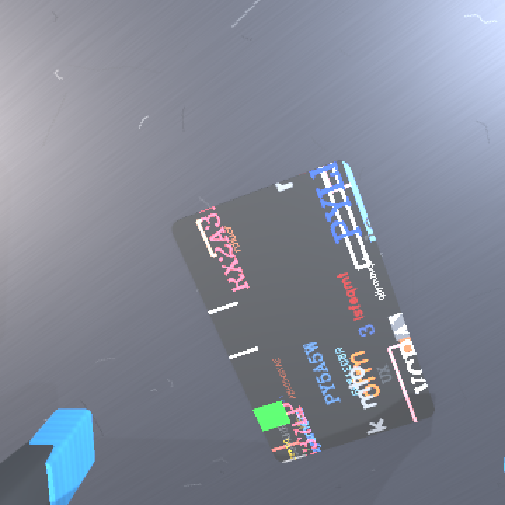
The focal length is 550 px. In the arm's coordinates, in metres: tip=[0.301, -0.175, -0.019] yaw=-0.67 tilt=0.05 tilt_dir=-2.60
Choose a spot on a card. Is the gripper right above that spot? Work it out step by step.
Card: at (306, 312)
Going straight down, the gripper lands at: (304, 364)
Error right in the image ≈ 0.001 m
Error up in the image ≈ 0.017 m
Image right, in the arm's axes = (cos(yaw), sin(yaw)) = (cos(-0.67), sin(-0.67)) = (0.784, -0.621)
Image up, in the arm's axes = (-sin(yaw), cos(yaw)) = (0.621, 0.784)
Move = error right · image right + error up · image up = 0.001 · (0.784, -0.621) + 0.017 · (0.621, 0.784) = (0.011, 0.013) m
Target = tip + move = (0.301, -0.175) + (0.011, 0.013) = (0.312, -0.162) m
Length of the move = √(0.011² + 0.013²) = 0.017 m
Lined up (within 0.02 m)? 0.017 < 0.02, so yes
